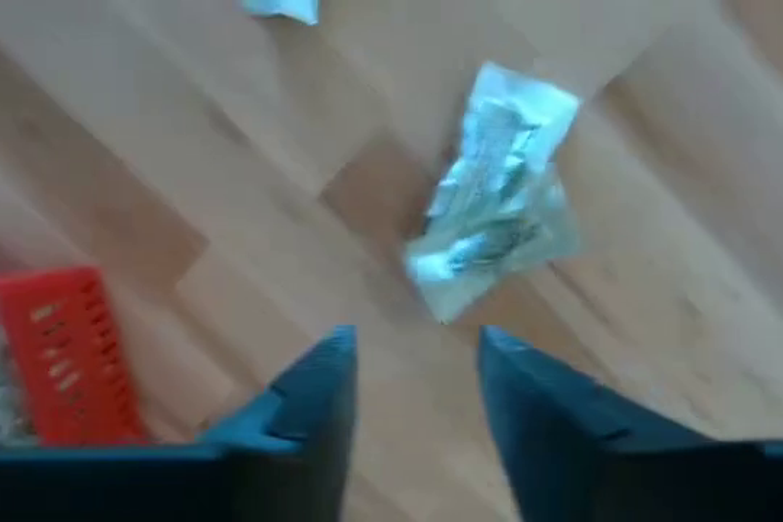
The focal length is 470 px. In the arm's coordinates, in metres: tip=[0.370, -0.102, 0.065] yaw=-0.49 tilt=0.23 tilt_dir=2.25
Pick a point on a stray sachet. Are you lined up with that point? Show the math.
Stray sachet: at (502, 226)
Spot straight below the gripper: (446, 264)
Offset right in the image: about 0.019 m
Offset up in the image: about 0.015 m
Image right, in the arm's axes = (cos(yaw), sin(yaw)) = (cos(-0.49), sin(-0.49)) = (0.882, -0.471)
Image up, in the arm's axes = (-sin(yaw), cos(yaw)) = (0.471, 0.882)
Move = offset right * image right + offset up * image up = 0.019 * (0.882, -0.471) + 0.015 * (0.471, 0.882) = (0.024, 0.004) m
Target = tip + move = (0.370, -0.102) + (0.024, 0.004) = (0.394, -0.098) m
Length of the move = sqrt(0.024^2 + 0.004^2) = 0.024 m
Lined up (within 0.02 m)? 0.024 >= 0.02, so no
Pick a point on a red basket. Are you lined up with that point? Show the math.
Red basket: at (54, 311)
Spot straight below the gripper: (446, 264)
Offset right in the image: about -0.137 m
Offset up in the image: about -0.015 m
Image right, in the arm's axes = (cos(yaw), sin(yaw)) = (cos(-0.49), sin(-0.49)) = (0.882, -0.471)
Image up, in the arm's axes = (-sin(yaw), cos(yaw)) = (0.471, 0.882)
Move = offset right * image right + offset up * image up = -0.137 * (0.882, -0.471) + (-0.015) * (0.471, 0.882) = (-0.128, 0.051) m
Target = tip + move = (0.370, -0.102) + (-0.128, 0.051) = (0.242, -0.051) m
Length of the move = sqrt((-0.128)^2 + 0.051^2) = 0.138 m
Lined up (within 0.02 m)? 0.138 >= 0.02, so no
